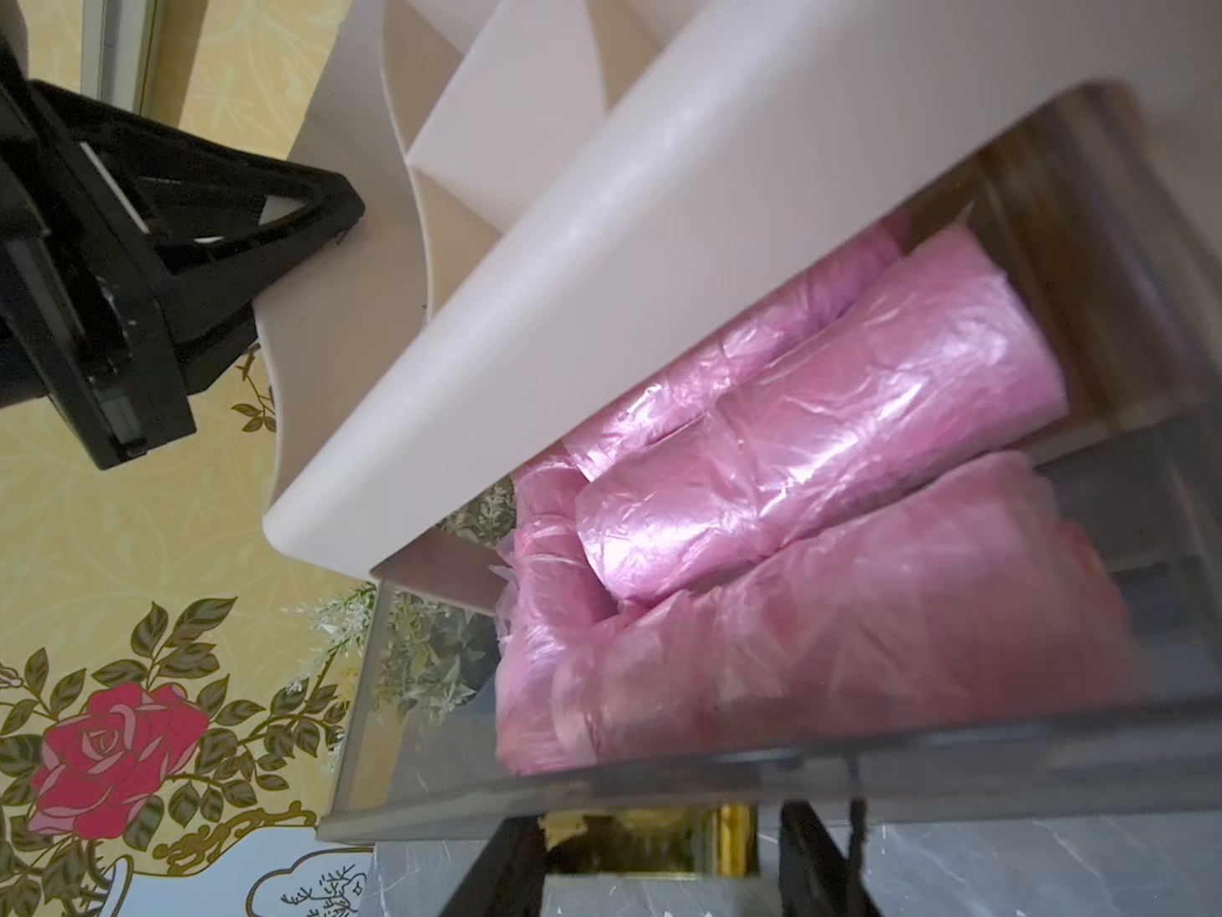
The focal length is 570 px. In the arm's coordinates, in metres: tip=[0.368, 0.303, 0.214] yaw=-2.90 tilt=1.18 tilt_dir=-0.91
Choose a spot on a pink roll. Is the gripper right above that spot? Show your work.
Pink roll: at (928, 379)
Where the gripper would land: (1023, 860)
Gap right in the image ≈ 0.059 m (measured in the arm's xy plane; from this camera angle, the point appears left of the landing spot)
Gap up in the image ≈ 0.057 m
Image right, in the arm's axes = (cos(yaw), sin(yaw)) = (cos(-2.90), sin(-2.90)) = (-0.971, -0.239)
Image up, in the arm's axes = (-sin(yaw), cos(yaw)) = (0.239, -0.971)
Move = gap right × image right + gap up × image up = 0.059 × (-0.971, -0.239) + 0.057 × (0.239, -0.971) = (-0.044, -0.069) m
Goal = tip + move = (0.368, 0.303) + (-0.044, -0.069) = (0.324, 0.234) m
Length of the move = √((-0.044)² + (-0.069)²) = 0.082 m
Lined up (within 0.02 m)? 0.082 ≥ 0.02, so no
